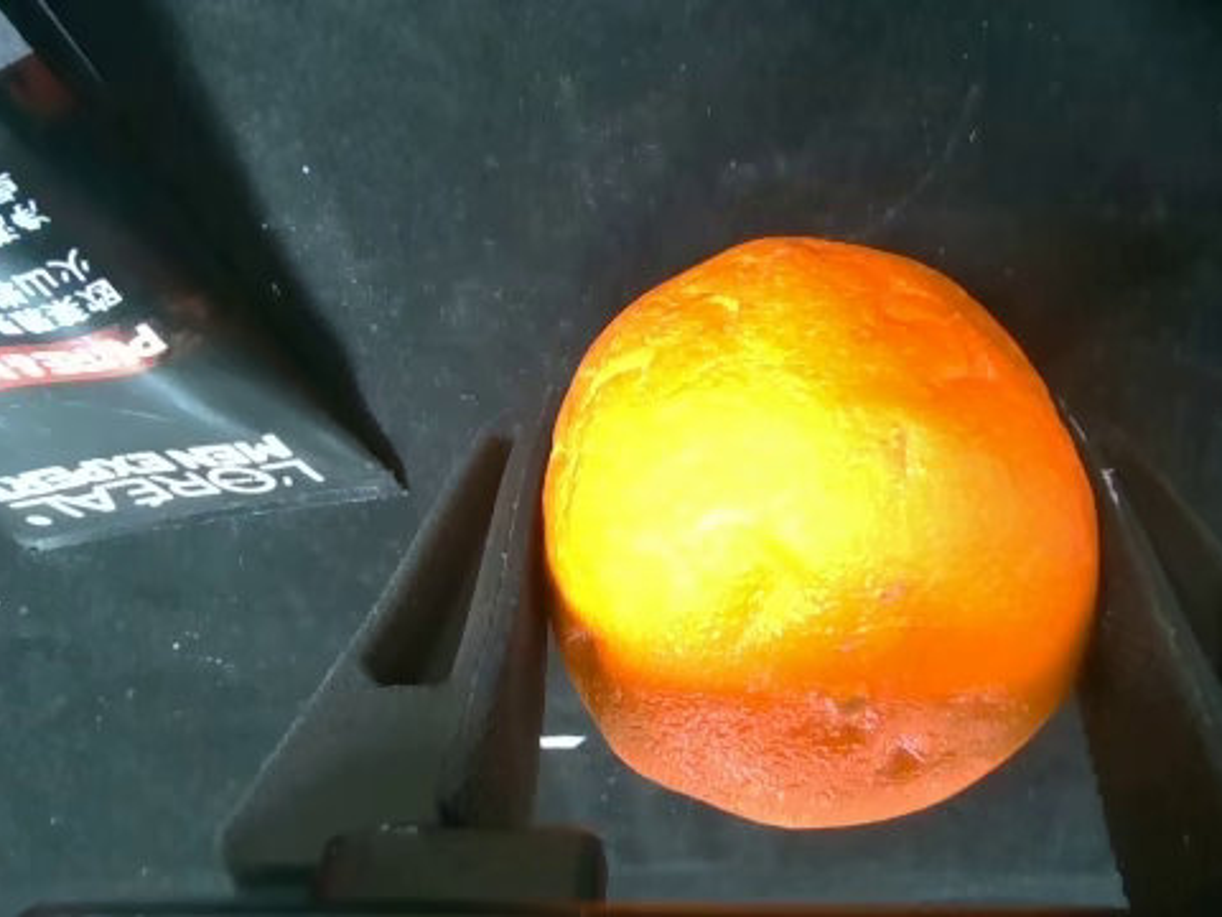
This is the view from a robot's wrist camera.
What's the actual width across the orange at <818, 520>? ~6.2 centimetres
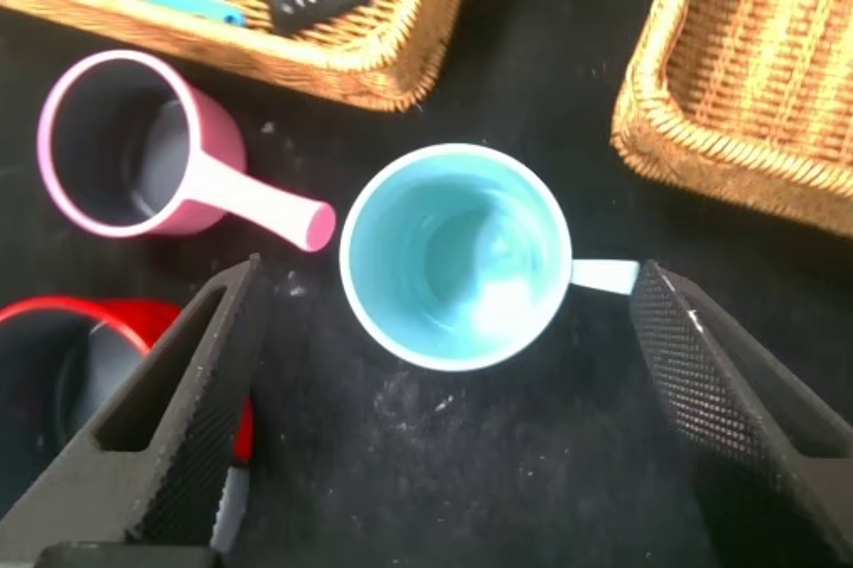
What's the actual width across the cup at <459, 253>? ~7.9 centimetres
